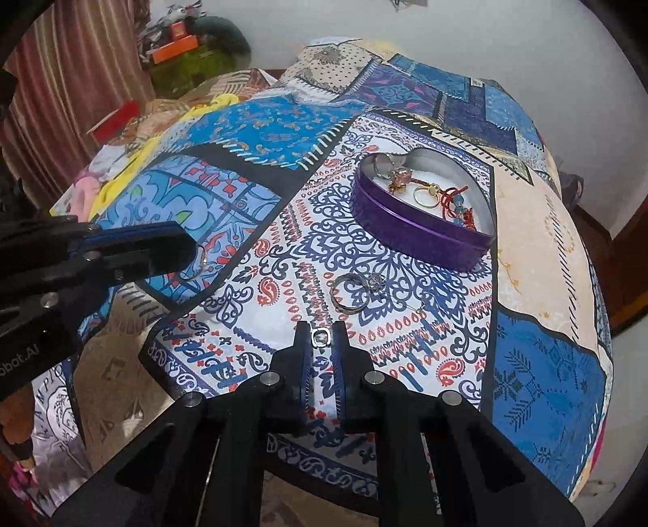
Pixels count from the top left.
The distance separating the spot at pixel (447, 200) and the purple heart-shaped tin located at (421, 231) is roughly 4.6 cm.
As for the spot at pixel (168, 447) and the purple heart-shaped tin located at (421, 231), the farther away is the purple heart-shaped tin located at (421, 231).
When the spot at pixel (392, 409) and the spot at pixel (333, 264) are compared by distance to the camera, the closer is the spot at pixel (392, 409).
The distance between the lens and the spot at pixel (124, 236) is 7.9 cm.
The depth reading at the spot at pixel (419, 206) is 15.4 cm.
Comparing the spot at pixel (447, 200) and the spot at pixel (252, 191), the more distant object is the spot at pixel (252, 191).
